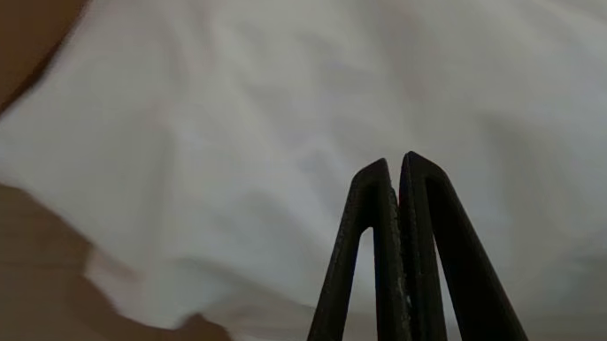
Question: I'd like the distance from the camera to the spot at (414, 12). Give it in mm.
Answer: 405 mm.

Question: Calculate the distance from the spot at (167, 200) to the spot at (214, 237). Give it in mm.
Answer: 37 mm.

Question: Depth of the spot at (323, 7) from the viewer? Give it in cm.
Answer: 42.2 cm.

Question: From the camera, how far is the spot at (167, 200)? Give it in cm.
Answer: 36.5 cm.

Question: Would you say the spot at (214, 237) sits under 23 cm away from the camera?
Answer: No.

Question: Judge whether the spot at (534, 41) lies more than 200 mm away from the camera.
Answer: Yes.

